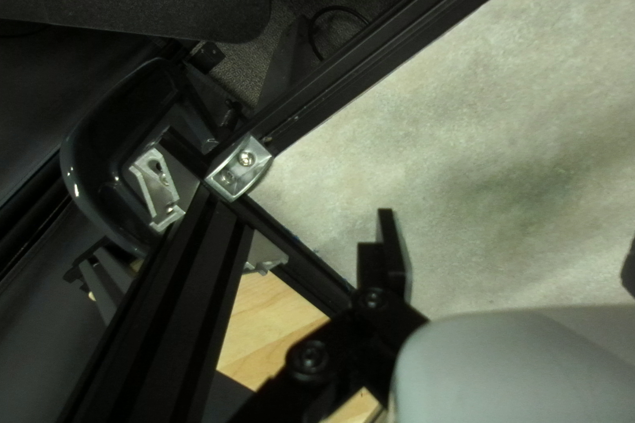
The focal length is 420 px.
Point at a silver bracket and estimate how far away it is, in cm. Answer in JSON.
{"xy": [242, 163], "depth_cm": 22.6}
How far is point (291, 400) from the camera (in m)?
0.090
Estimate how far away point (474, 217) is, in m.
0.259
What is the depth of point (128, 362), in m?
0.140
